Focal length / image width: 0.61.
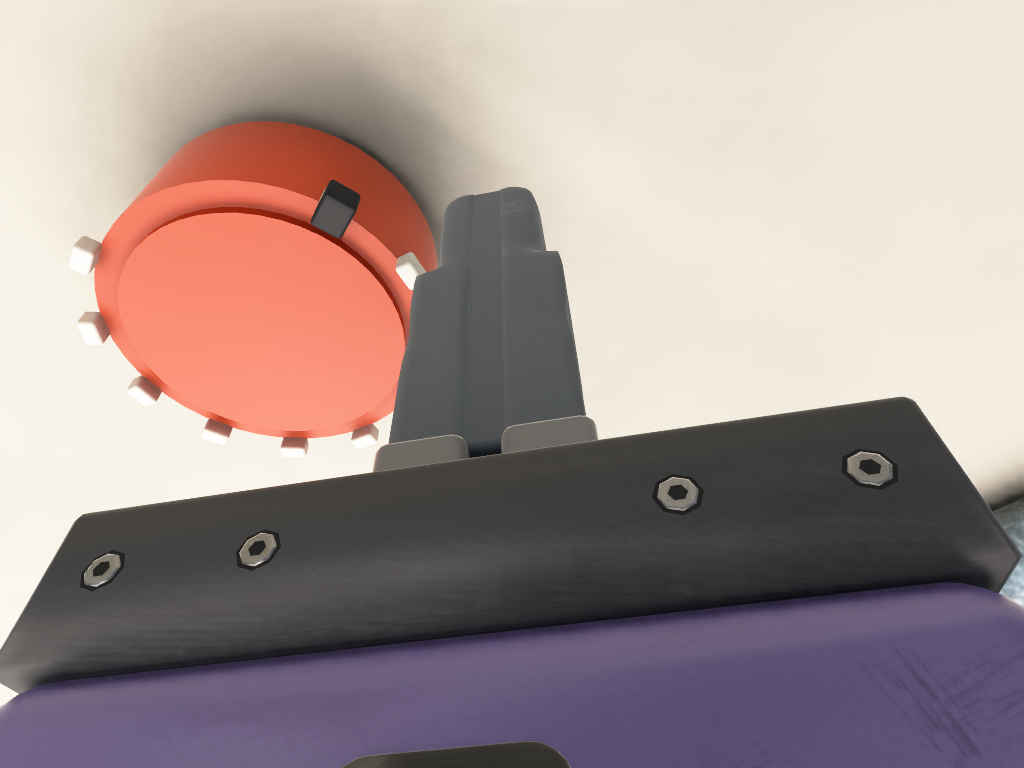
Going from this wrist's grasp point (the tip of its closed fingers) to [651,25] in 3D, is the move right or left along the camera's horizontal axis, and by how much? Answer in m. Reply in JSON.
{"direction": "right", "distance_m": 0.041}

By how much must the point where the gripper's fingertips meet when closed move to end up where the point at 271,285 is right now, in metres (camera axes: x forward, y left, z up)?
(0.021, 0.061, -0.006)

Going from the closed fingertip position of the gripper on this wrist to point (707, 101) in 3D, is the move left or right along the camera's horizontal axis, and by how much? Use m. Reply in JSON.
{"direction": "right", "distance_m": 0.060}

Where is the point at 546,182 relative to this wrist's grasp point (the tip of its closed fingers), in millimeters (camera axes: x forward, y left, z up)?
(53, -14, 32)

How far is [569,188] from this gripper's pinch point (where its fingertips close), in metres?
0.066

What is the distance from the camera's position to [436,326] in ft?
0.349

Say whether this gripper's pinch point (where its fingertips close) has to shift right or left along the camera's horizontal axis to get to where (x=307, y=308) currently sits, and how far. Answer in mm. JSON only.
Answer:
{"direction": "left", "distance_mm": 53}

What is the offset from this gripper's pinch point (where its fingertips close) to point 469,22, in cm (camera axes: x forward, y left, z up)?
(2.2, 0.9, 6.5)

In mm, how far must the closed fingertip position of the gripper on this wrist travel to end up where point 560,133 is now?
63

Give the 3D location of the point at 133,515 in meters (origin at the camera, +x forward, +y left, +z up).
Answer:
(0.074, 0.044, -0.015)

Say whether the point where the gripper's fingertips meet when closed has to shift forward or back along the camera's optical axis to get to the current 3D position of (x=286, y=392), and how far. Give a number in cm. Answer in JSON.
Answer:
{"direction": "forward", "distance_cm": 4.7}

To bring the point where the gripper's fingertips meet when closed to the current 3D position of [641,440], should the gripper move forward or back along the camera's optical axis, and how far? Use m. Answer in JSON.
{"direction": "back", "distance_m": 0.082}

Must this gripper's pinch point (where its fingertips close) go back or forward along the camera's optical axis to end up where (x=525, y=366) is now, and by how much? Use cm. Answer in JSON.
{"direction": "back", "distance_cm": 5.6}

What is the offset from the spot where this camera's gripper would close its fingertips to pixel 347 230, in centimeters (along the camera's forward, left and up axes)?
(1.3, 3.9, 0.7)

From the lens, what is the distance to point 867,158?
20.0 cm

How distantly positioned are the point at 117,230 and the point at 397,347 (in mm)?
76

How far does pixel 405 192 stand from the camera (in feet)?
0.636

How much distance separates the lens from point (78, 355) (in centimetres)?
24.7

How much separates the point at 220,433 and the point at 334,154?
0.097 meters

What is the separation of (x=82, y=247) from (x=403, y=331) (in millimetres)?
82
